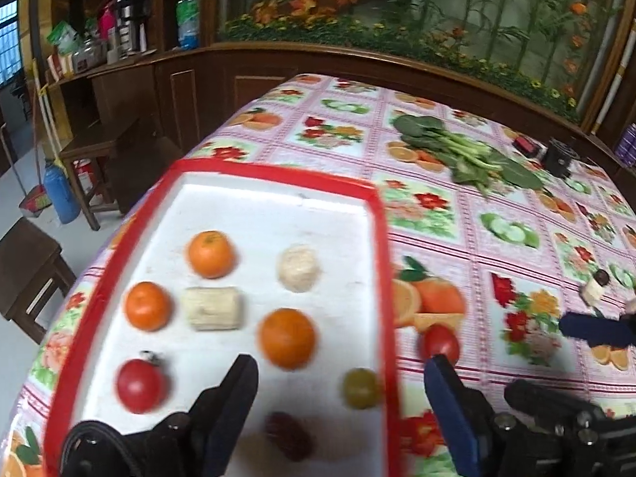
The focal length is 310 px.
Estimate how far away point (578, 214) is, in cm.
39.6
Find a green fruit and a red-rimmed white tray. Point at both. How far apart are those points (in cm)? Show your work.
Green fruit: pixel (360, 387), depth ~ 16.9 cm
Red-rimmed white tray: pixel (384, 285), depth ~ 21.7 cm
Difference in the image plane ~ 6.2 cm
Depth difference = 21.7 - 16.9 = 4.8 cm
Total distance = sqrt(difference in the image plane**2 + depth difference**2) = sqrt(6.2**2 + 4.8**2) = 7.8 cm
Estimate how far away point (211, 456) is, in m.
0.068
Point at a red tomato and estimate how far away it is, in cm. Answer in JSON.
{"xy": [140, 385], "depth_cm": 13.6}
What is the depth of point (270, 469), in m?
0.145
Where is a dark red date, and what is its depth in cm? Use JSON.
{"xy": [289, 435], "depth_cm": 14.6}
